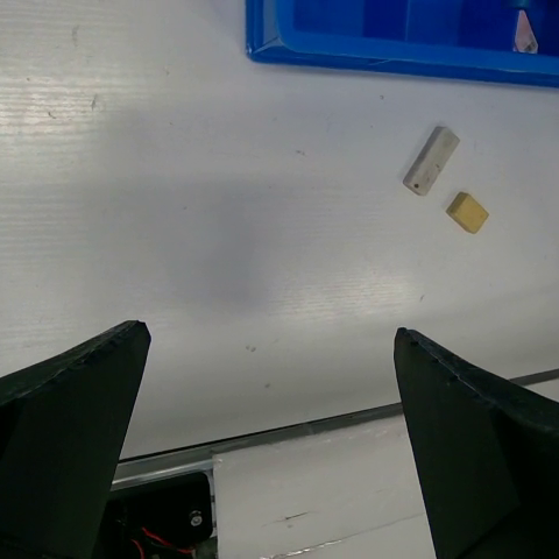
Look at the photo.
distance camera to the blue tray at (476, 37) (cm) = 33.2
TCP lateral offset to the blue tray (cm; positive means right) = 14.3
